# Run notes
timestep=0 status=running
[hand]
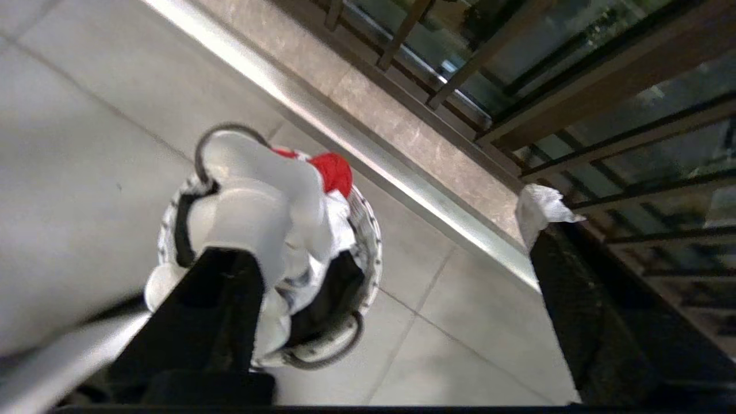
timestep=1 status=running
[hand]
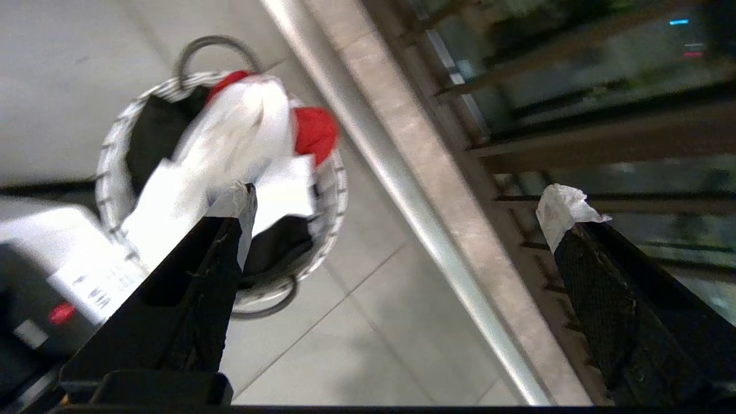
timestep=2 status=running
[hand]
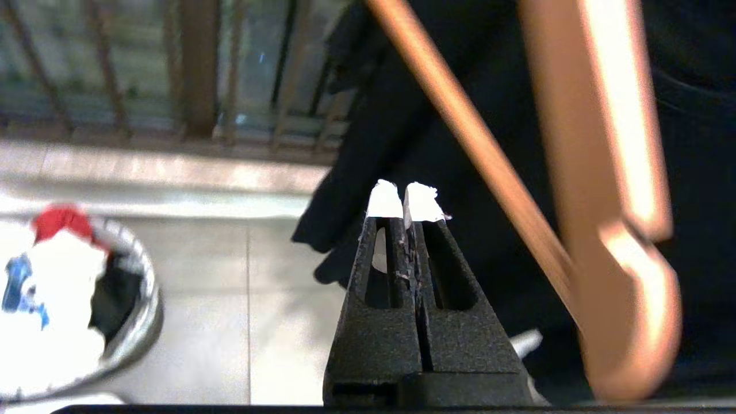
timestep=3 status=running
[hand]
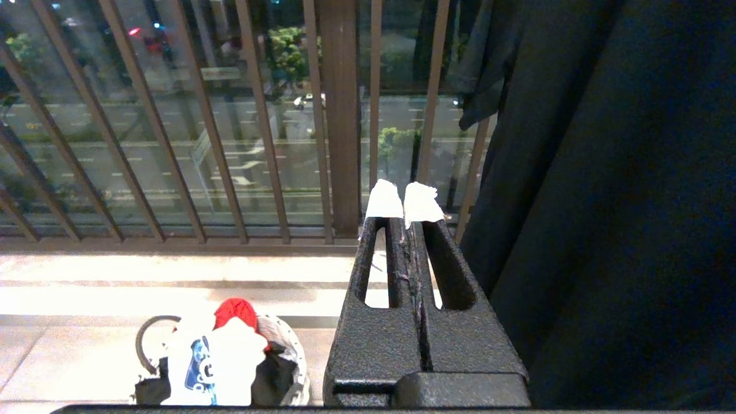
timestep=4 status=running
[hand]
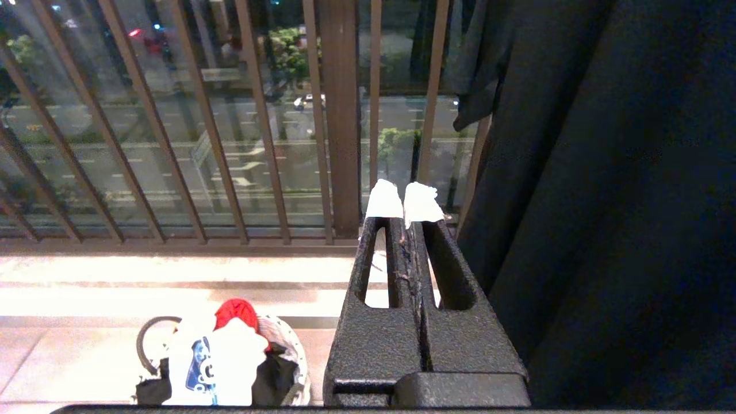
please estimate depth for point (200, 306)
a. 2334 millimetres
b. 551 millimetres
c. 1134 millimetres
c. 1134 millimetres
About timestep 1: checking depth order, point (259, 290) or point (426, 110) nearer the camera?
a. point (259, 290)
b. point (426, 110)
a. point (259, 290)
